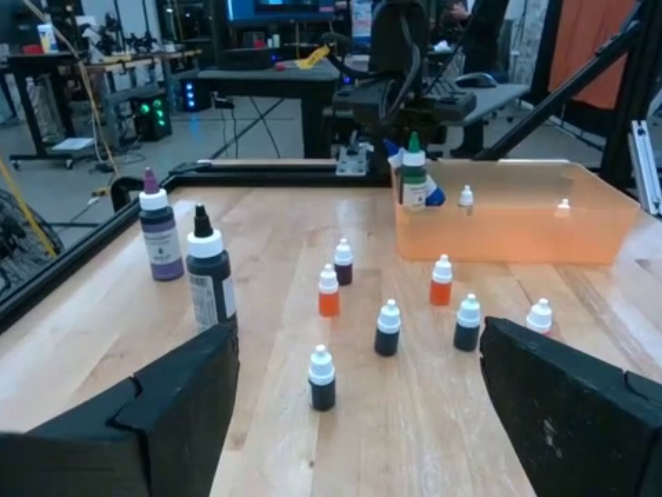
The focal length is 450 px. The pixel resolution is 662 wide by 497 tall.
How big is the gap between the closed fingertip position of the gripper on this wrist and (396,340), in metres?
0.264

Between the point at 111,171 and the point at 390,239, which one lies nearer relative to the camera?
the point at 390,239

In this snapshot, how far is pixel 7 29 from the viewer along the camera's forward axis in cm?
351.8

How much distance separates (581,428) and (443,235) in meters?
0.433

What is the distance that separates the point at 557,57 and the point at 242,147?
295.2cm

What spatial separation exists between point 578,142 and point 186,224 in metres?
3.407

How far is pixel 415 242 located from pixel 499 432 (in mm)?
245

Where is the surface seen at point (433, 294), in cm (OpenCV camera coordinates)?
(9.8, 4.4, 43.2)

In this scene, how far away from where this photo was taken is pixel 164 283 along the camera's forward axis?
0.476m

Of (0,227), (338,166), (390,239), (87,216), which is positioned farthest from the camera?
(87,216)

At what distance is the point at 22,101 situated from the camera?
3463mm

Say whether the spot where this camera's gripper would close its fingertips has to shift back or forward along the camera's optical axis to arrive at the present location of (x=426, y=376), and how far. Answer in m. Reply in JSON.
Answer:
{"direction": "forward", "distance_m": 0.235}

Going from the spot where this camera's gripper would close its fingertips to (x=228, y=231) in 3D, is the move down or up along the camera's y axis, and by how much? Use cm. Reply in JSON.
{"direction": "up", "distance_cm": 4.3}

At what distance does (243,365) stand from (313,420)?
0.083 m

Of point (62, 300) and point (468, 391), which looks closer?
point (468, 391)

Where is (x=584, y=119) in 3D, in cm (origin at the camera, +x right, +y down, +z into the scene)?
(178.3, -91.1, 320.8)

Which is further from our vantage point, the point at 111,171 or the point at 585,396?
the point at 111,171

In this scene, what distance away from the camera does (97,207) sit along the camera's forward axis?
2920mm

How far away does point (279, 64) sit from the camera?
1.219m

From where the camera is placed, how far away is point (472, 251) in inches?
19.73

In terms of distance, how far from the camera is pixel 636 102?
0.665 meters

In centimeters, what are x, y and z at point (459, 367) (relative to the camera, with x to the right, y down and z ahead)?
(10.1, 9.4, 35.2)

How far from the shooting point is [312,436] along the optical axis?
29.3 centimetres

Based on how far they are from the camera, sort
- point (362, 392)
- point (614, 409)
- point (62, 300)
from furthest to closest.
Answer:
point (62, 300) > point (362, 392) > point (614, 409)

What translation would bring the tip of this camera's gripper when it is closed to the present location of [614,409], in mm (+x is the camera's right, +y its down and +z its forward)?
(35, 3, -45)

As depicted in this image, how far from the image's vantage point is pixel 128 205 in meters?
0.655

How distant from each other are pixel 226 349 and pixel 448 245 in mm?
435
